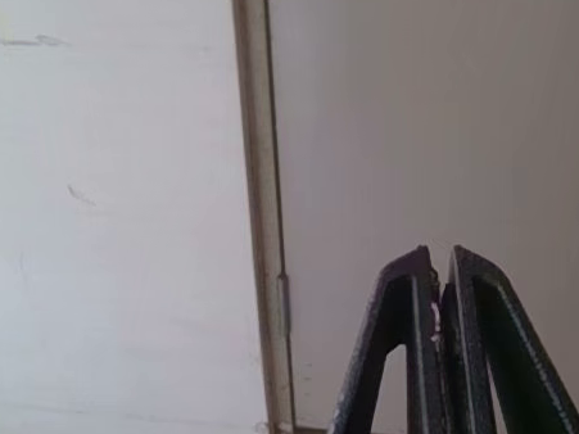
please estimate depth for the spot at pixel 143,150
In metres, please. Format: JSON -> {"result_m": 1.107}
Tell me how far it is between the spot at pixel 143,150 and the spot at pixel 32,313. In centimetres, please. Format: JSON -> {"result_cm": 35.7}
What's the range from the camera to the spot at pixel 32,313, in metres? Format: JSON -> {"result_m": 1.292}
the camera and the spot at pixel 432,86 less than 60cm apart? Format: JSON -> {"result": false}
